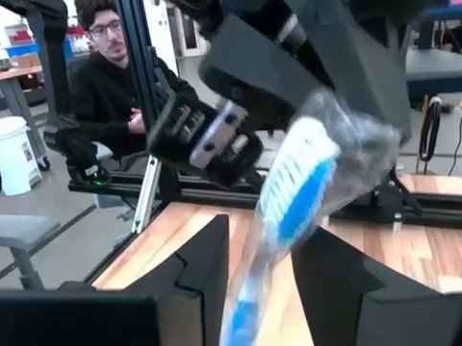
Question: How far sideways must you move the gripper to be aligned with the blue-bristled toothbrush at 301,172?
Answer: right: 0.5cm

Question: What's the z-distance of the blue-bristled toothbrush at 301,172 from the camera?
Answer: 6.7cm

Question: How far above or below the gripper's pointing line is the blue-bristled toothbrush at 301,172 in the wrist camera image?
Answer: up: 3.3cm

